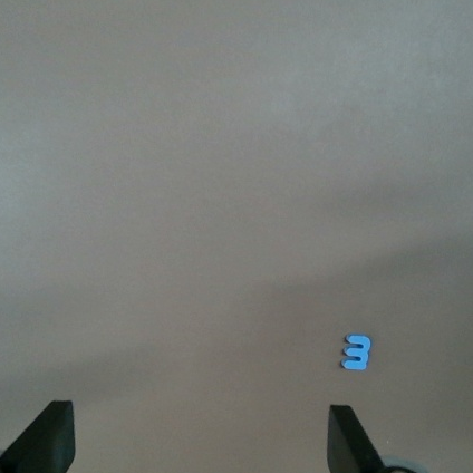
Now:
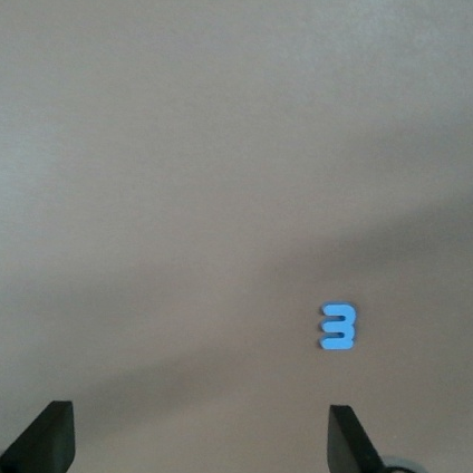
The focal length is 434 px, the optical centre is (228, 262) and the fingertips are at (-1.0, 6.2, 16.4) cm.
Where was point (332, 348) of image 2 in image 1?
[350, 368]
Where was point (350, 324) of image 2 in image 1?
[367, 350]
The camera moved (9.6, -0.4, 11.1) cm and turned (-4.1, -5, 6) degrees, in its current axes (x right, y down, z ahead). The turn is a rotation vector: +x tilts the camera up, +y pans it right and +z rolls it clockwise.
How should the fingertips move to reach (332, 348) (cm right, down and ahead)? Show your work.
Match in image 1: (350, 368)
Lens distortion: small
With the camera's turn undone = (350, 368) rotated by (4.1, 5, -6) degrees = (399, 323)
Disparity in x = 399 - 332 = 67 px
Pixels from centre = 399 - 228 = 171 px
Depth = (focal length * move right - pixels from centre * move ahead) / disparity = (434 * 9.6 - 171 * 11.1) / 67 = (4166.4 - 1898.1) / 67 = 2268.3 / 67 = 33.9 cm
Right of the camera = (x - centre x) * depth / focal length = (332 - 228) * 33.9 / 434 = 8.1 cm
Down from the camera = (y - centre y) * depth / focal length = (348 - 262) * 33.9 / 434 = 6.7 cm
From the fingertips = (right, down, depth) - fingertips = (8.1, 6.7, 33.9) - (-1.0, 6.2, 16.4) = (9.1, 0.5, 17.5) cm
Would closing now pinch that exact spot? no
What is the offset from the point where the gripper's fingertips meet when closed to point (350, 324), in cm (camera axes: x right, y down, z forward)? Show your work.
Match in image 1: (367, 350)
Lens distortion: small
With the camera's turn undone = (367, 350) rotated by (4.1, 5, -6) degrees = (415, 303)
Disparity in x = 415 - 350 = 65 px
Pixels from centre = 415 - 228 = 187 px
Depth = (focal length * move right - pixels from centre * move ahead) / disparity = (434 * 9.6 - 187 * 11.1) / 65 = (4166.4 - 2075.7) / 65 = 2090.7 / 65 = 32.2 cm
Right of the camera = (x - centre x) * depth / focal length = (350 - 228) * 32.2 / 434 = 9.1 cm
Down from the camera = (y - centre y) * depth / focal length = (324 - 262) * 32.2 / 434 = 4.6 cm
From the fingertips = (right, down, depth) - fingertips = (9.1, 4.6, 32.2) - (-1.0, 6.2, 16.4) = (10.1, -1.6, 15.8) cm
Would closing now pinch that exact spot? no
